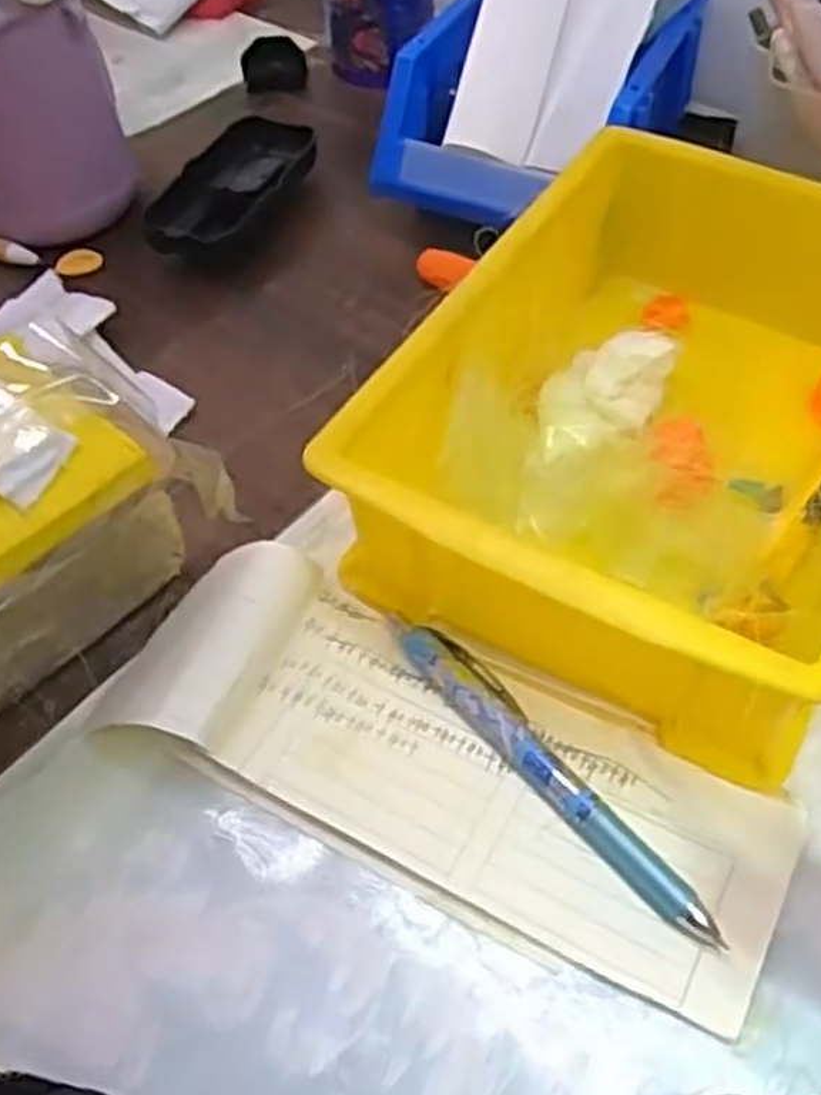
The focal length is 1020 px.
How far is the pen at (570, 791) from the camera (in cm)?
32.5
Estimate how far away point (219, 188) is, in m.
0.524
